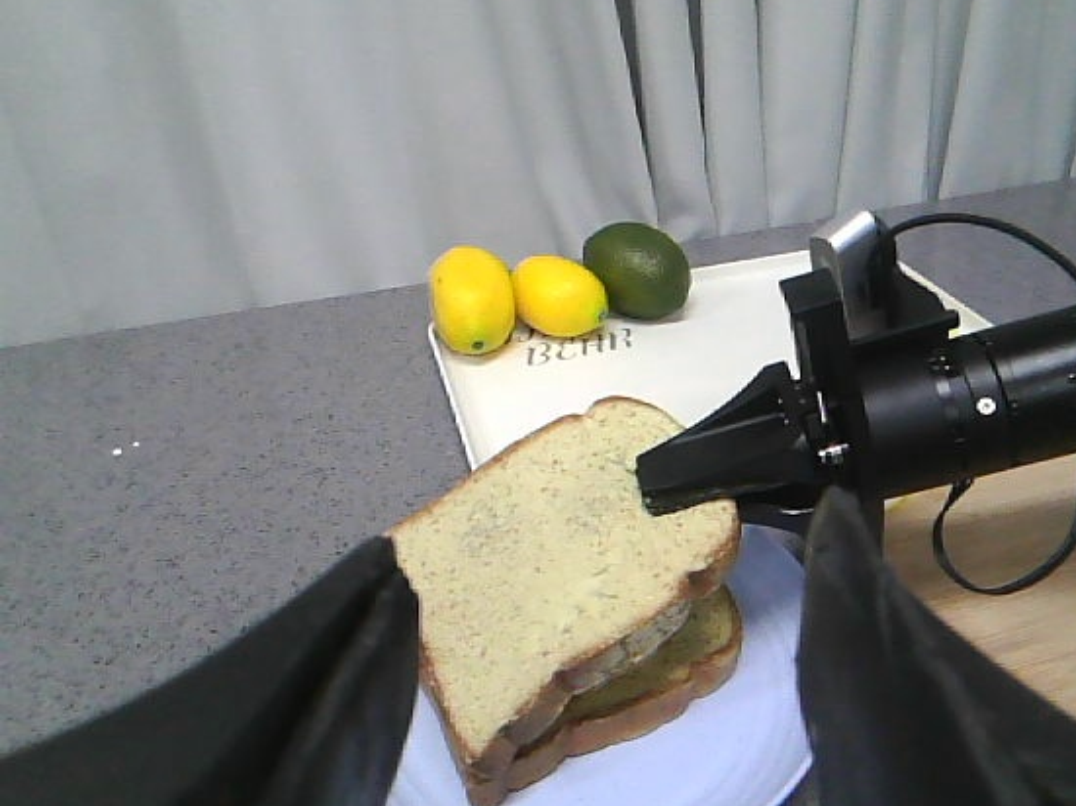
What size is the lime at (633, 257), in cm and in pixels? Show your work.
Real size ≈ 7.9 cm
Edges: (613, 223), (667, 314)
Size in the image = √((667 − 613)² + (314 − 223)²) = 106 px
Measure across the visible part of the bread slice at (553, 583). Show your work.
Real size ≈ 10.4 cm
Edges: (476, 472), (617, 674)
Size in the image = √((617 − 476)² + (674 − 472)²) = 246 px
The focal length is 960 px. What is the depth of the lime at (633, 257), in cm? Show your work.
Depth = focal length × real size ÷ size in the image = 960 × 7.9 ÷ 106 = 71.5 cm
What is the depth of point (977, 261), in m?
0.80
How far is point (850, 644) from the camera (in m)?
0.10
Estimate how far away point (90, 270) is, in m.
0.71
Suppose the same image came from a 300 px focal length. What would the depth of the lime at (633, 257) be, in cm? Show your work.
Depth = focal length × real size ÷ size in the image = 300 × 7.9 ÷ 106 = 22.4 cm
